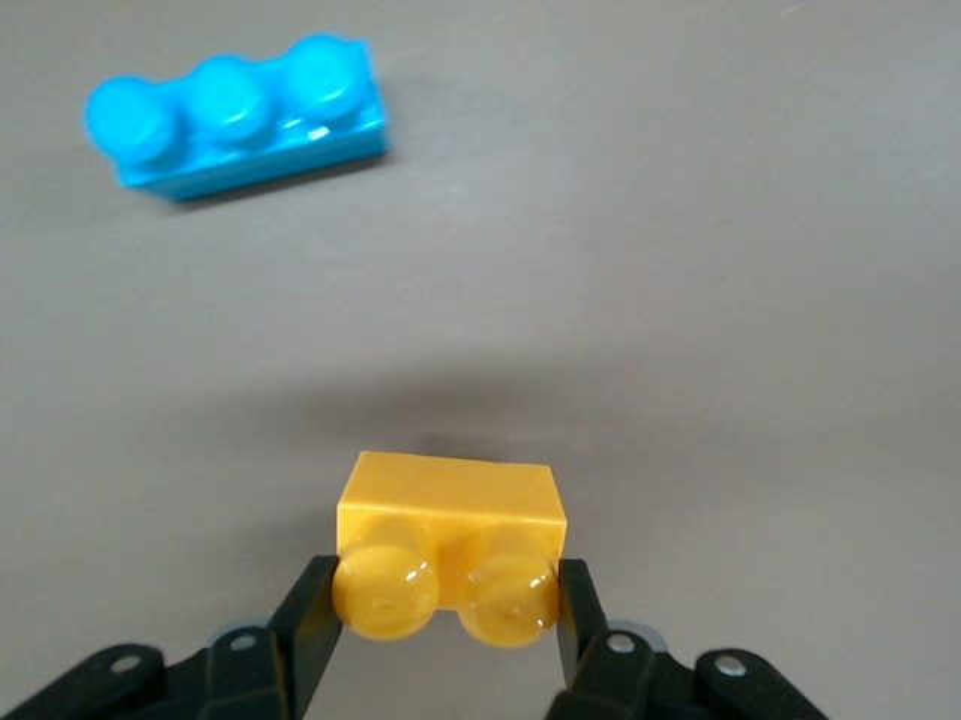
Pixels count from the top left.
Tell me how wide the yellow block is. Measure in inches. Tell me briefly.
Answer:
Around 2.4 inches, I'd say.
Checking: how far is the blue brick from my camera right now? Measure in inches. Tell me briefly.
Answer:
7.4 inches.
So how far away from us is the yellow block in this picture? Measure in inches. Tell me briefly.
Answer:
6.2 inches.
